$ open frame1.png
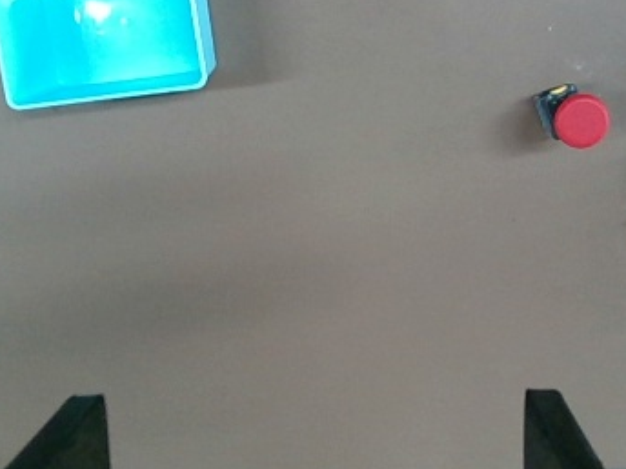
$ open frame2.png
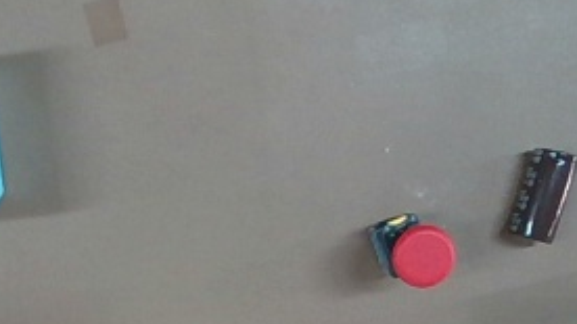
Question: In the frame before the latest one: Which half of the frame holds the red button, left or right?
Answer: Right

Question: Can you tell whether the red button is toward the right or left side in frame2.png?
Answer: Right

